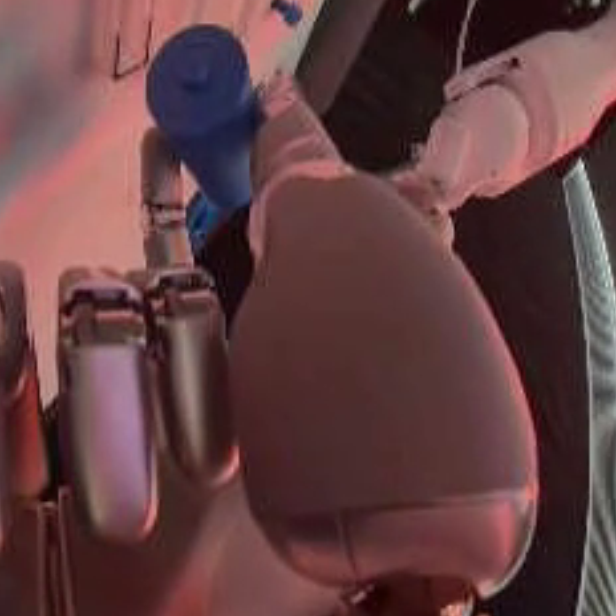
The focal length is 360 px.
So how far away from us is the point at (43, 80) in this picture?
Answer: Roughly 9.3 cm.
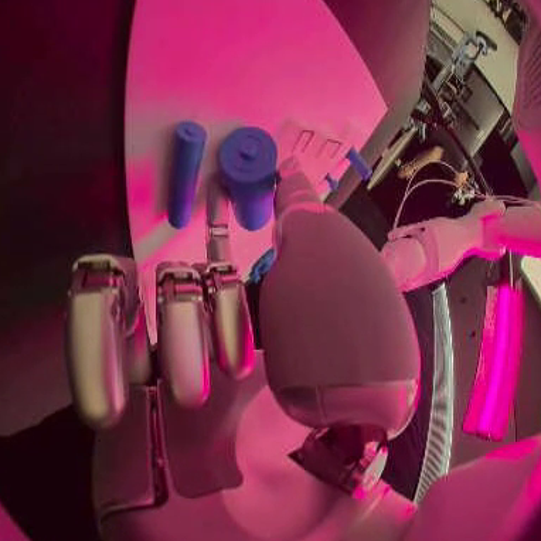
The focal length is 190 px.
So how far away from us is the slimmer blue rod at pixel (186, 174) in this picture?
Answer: Roughly 7.7 cm.
